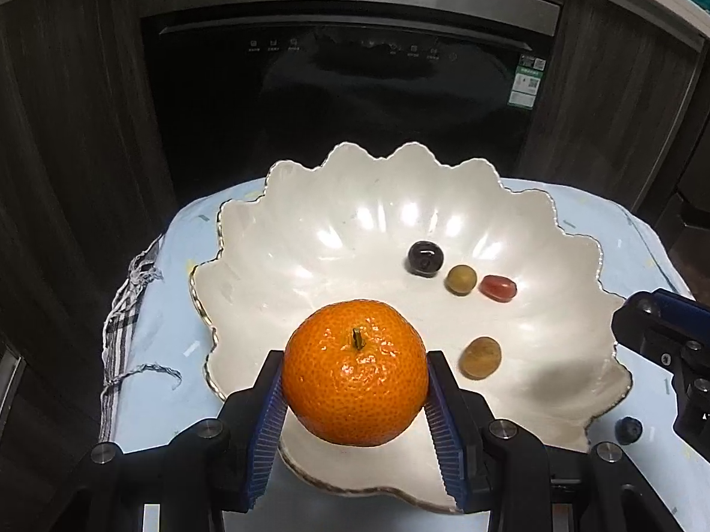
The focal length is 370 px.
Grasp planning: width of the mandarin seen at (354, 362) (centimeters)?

4.1 cm

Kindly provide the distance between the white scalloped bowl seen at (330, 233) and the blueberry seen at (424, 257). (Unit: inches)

3.0 in

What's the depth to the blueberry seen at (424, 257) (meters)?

0.277 m

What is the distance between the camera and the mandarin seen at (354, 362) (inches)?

3.7 in

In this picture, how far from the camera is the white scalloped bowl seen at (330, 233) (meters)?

0.293 m

